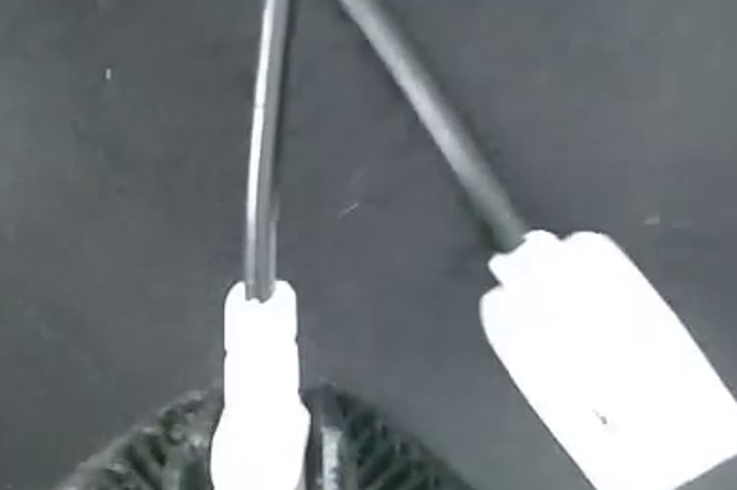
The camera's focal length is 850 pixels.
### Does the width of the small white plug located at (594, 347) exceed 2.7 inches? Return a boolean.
false

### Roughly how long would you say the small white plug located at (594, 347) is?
The longest measurement of the small white plug located at (594, 347) is around 2.2 inches.

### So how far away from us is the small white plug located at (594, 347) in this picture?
The small white plug located at (594, 347) is at a depth of 6.2 inches.

